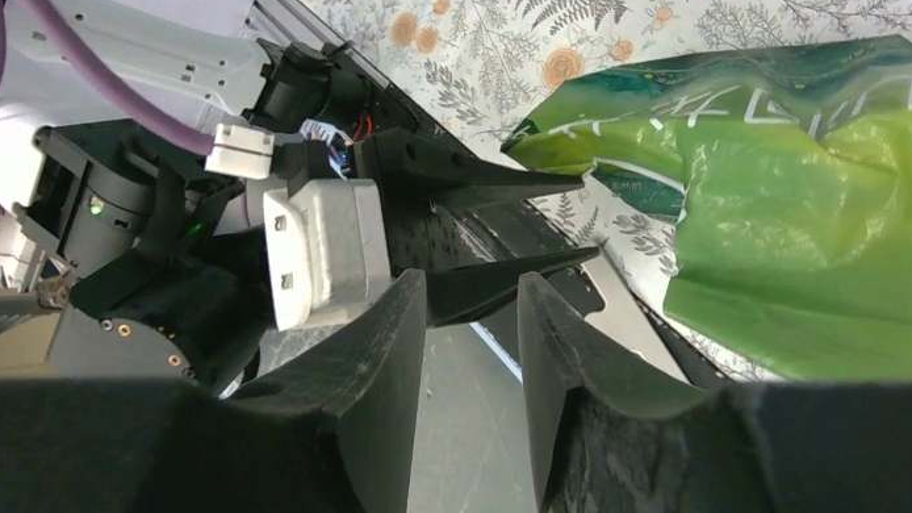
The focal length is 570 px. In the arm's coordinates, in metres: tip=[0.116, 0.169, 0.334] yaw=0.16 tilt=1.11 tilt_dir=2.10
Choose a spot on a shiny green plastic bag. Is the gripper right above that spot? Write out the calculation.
Shiny green plastic bag: pixel (839, 157)
Where the gripper would land: (746, 267)
Offset right in the image: about 0.075 m
Offset up in the image: about 0.043 m
Image right, in the arm's axes = (cos(yaw), sin(yaw)) = (cos(0.16), sin(0.16)) = (0.987, 0.159)
Image up, in the arm's axes = (-sin(yaw), cos(yaw)) = (-0.159, 0.987)
Move = offset right * image right + offset up * image up = 0.075 * (0.987, 0.159) + 0.043 * (-0.159, 0.987) = (0.067, 0.054) m
New position = tip + move = (0.116, 0.169) + (0.067, 0.054) = (0.183, 0.223) m
Distance to move = sqrt(0.067^2 + 0.054^2) = 0.086 m
Lined up (within 0.02 m)? 0.086 >= 0.02, so no
